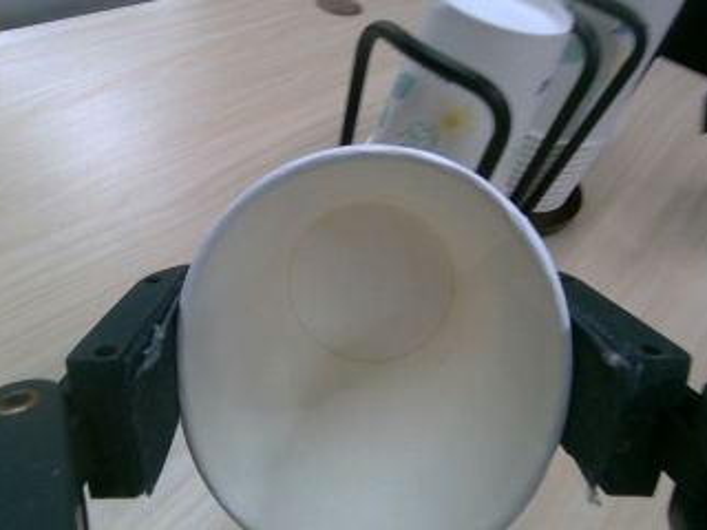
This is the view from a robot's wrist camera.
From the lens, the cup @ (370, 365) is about 123 mm away.
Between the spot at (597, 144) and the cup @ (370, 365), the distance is 222 mm.
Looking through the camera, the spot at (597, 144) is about 278 mm away.
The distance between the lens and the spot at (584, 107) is 254 mm.
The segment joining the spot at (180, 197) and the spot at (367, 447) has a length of 218 mm.
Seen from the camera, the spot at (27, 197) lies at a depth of 248 mm.
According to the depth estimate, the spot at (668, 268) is 320 mm from the camera.
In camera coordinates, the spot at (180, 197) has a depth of 273 mm.
